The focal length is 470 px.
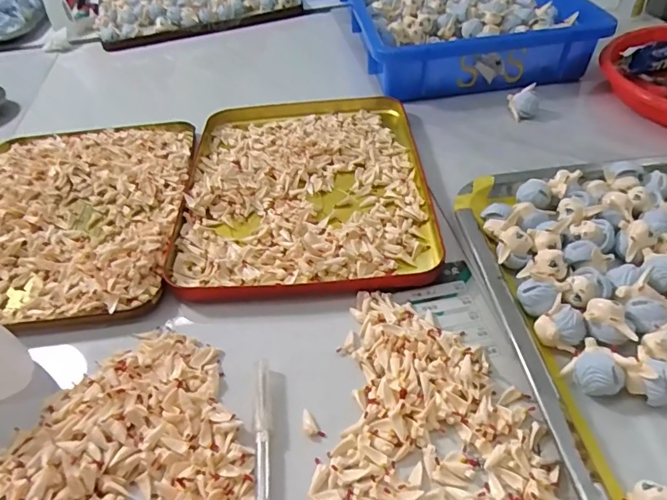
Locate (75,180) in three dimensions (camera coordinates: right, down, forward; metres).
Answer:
(-0.233, -0.063, 0.425)

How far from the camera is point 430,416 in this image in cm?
25.4

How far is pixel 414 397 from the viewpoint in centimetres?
26.0

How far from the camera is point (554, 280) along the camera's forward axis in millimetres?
290

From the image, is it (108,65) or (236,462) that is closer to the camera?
(236,462)

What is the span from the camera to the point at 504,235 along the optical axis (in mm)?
318

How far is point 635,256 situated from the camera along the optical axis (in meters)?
0.305

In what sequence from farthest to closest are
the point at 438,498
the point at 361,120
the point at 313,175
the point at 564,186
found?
the point at 361,120 → the point at 313,175 → the point at 564,186 → the point at 438,498

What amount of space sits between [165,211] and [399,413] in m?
0.250

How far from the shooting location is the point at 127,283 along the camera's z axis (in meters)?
0.323

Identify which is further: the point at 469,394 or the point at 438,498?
the point at 469,394

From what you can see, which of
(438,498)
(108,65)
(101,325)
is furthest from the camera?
(108,65)

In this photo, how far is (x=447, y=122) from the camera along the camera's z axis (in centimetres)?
47.3

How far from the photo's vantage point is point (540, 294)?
0.932 ft

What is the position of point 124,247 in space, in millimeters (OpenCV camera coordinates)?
(-152, -1, 341)

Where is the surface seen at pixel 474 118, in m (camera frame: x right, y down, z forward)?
(0.143, -0.133, 0.477)

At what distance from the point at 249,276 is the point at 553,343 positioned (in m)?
0.200

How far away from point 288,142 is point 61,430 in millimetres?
296

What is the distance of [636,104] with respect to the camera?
438 millimetres

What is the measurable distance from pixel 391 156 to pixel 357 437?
257 mm

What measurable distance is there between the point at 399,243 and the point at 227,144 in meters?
0.213

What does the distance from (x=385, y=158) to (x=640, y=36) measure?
332mm

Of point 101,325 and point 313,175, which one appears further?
point 313,175
